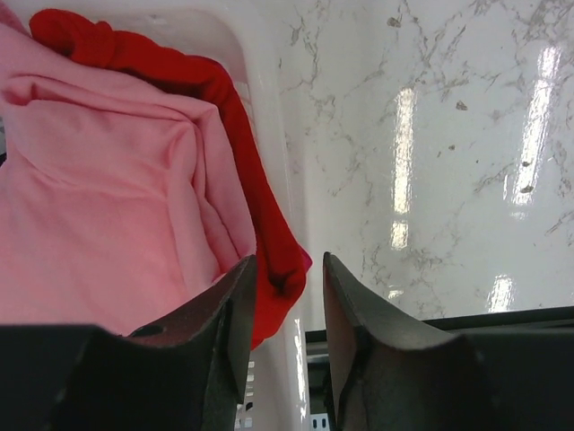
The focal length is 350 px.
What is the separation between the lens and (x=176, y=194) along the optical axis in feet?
0.66

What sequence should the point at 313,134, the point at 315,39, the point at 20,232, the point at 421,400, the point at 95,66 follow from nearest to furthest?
the point at 421,400 < the point at 95,66 < the point at 20,232 < the point at 315,39 < the point at 313,134

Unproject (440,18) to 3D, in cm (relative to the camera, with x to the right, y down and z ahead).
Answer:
(10.9, -14.5, 25.5)

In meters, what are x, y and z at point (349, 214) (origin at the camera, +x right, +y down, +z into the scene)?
(0.051, -0.002, 0.316)

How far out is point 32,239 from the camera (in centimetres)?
21.6

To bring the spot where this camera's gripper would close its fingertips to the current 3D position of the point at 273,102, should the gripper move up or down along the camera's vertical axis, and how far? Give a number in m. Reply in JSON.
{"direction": "up", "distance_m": 0.075}

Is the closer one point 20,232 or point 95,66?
point 95,66

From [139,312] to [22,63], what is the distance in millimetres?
167

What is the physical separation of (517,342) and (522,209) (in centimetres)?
34.8

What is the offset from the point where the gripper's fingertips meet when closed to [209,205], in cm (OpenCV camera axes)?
(-4.3, -2.5, 4.1)

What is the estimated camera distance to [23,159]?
20.2 centimetres

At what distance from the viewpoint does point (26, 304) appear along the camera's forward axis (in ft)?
0.77

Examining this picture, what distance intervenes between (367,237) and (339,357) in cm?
23.6

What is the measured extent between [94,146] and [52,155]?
0.94 inches

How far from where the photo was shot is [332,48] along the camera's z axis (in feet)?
0.85

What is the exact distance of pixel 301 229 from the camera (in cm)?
32.0

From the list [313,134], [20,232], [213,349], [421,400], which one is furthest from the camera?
[313,134]

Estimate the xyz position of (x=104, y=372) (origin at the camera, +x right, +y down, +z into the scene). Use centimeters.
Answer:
(-1.9, 1.6, 3.6)

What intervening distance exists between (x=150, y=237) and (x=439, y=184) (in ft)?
0.79

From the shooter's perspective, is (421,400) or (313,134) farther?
(313,134)

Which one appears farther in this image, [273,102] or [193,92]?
[193,92]

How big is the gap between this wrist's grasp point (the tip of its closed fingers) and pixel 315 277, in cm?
19.8

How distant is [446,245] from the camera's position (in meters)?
0.33

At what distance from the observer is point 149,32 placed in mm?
176

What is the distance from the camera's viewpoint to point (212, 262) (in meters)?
0.20

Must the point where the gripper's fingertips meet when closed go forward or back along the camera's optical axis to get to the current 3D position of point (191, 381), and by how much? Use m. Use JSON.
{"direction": "back", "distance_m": 0.094}

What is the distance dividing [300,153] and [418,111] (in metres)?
0.10
